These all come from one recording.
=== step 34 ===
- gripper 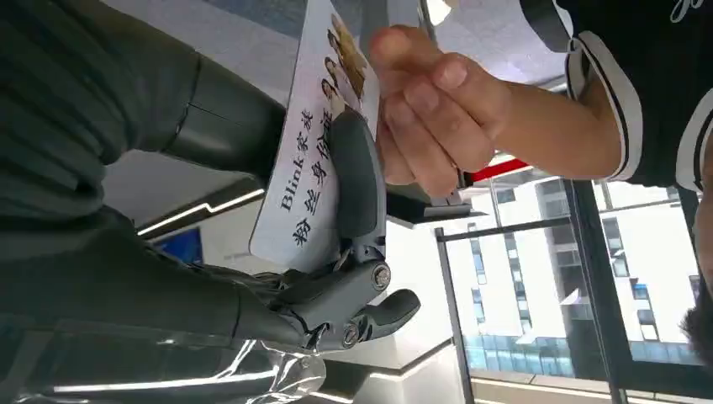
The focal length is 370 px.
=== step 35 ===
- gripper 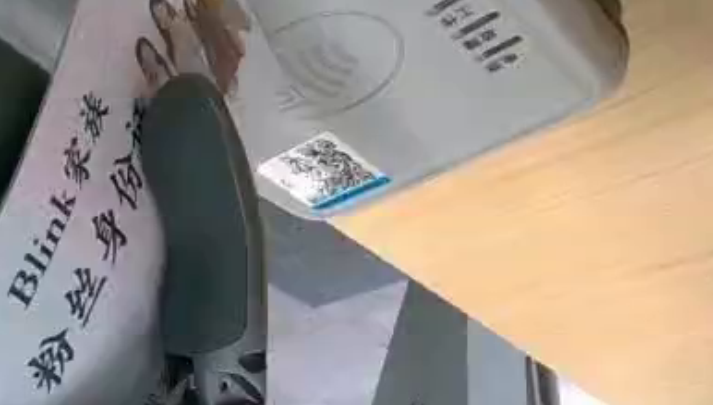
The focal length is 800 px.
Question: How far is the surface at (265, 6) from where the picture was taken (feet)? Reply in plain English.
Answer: The surface at (265, 6) appears at a camera distance of 0.5 feet.

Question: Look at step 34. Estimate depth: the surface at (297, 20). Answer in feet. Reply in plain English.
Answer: From the look of it, the surface at (297, 20) is 5.5 feet from the camera.

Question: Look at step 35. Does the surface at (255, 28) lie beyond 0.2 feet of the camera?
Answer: Yes

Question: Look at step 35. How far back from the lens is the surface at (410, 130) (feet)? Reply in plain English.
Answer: Along the camera's viewing axis, the surface at (410, 130) is 0.6 feet out.

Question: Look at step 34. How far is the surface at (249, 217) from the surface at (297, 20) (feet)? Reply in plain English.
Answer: The distance separating the surface at (249, 217) and the surface at (297, 20) is roughly 10.0 feet.

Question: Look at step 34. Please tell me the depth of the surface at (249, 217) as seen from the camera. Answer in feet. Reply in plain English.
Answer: The surface at (249, 217) sits 14.3 feet from the camera.

